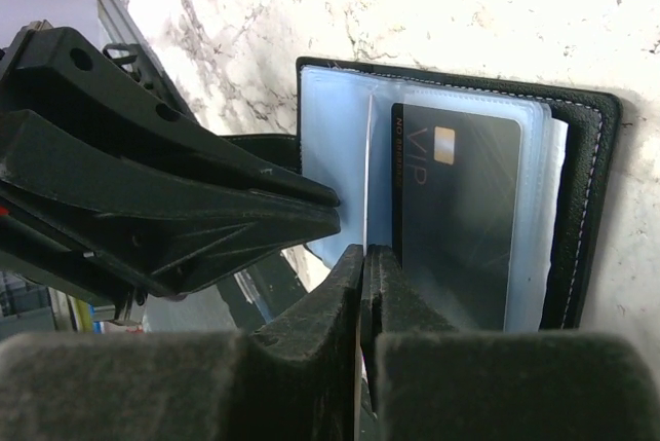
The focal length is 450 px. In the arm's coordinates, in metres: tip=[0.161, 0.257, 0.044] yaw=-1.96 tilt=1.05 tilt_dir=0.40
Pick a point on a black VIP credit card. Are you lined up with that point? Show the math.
Black VIP credit card: pixel (457, 148)
Spot straight below the gripper: (423, 237)
Error right in the image ≈ 0.017 m
Error up in the image ≈ 0.034 m
Image right, in the arm's axes = (cos(yaw), sin(yaw)) = (cos(-1.96), sin(-1.96)) = (-0.379, -0.925)
Image up, in the arm's axes = (-sin(yaw), cos(yaw)) = (0.925, -0.379)
Move = error right × image right + error up × image up = 0.017 × (-0.379, -0.925) + 0.034 × (0.925, -0.379) = (0.025, -0.029) m
Target = tip + move = (0.161, 0.257) + (0.025, -0.029) = (0.186, 0.228) m
Length of the move = √(0.025² + (-0.029)²) = 0.038 m
Lined up (within 0.02 m)? 0.038 ≥ 0.02, so no
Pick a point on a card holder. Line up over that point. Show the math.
Card holder: pixel (586, 109)
Spot straight below the gripper: (423, 237)
Error right in the image ≈ 0.058 m
Error up in the image ≈ 0.048 m
Image right, in the arm's axes = (cos(yaw), sin(yaw)) = (cos(-1.96), sin(-1.96)) = (-0.379, -0.925)
Image up, in the arm's axes = (-sin(yaw), cos(yaw)) = (0.925, -0.379)
Move = error right × image right + error up × image up = 0.058 × (-0.379, -0.925) + 0.048 × (0.925, -0.379) = (0.022, -0.072) m
Target = tip + move = (0.161, 0.257) + (0.022, -0.072) = (0.183, 0.185) m
Length of the move = √(0.022² + (-0.072)²) = 0.075 m
Lined up already (within 0.02 m)? 0.075 ≥ 0.02, so no
